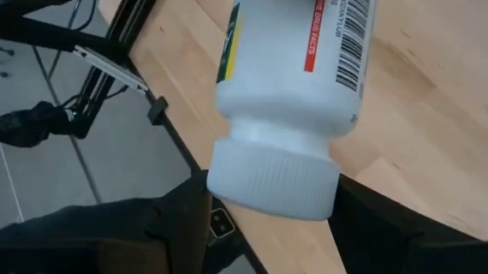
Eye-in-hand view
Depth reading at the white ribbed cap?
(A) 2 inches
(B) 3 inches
(B)
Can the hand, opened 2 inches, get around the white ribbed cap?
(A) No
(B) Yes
(B)
